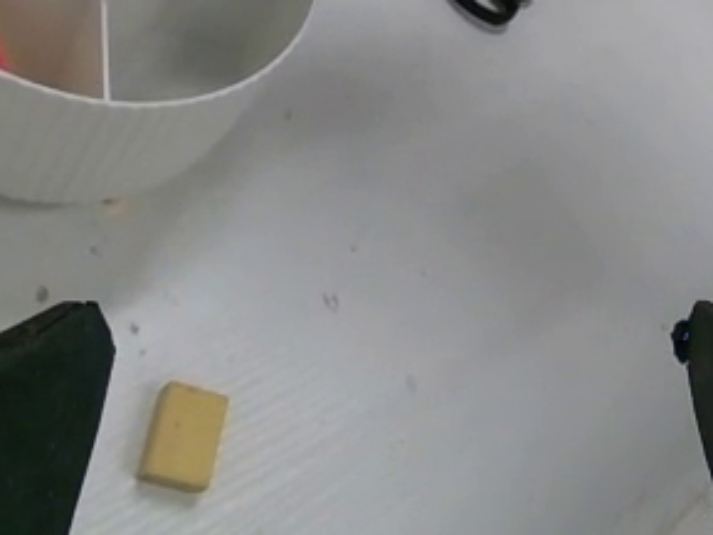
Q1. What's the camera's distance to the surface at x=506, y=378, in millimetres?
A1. Around 410 mm

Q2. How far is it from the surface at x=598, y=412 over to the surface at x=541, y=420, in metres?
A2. Around 0.033 m

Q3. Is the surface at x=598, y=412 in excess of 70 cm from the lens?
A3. Nope

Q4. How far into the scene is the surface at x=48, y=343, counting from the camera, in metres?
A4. Around 0.132 m

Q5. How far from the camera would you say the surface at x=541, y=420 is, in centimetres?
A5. Around 41.1 cm

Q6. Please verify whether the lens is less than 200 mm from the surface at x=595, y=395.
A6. Nope

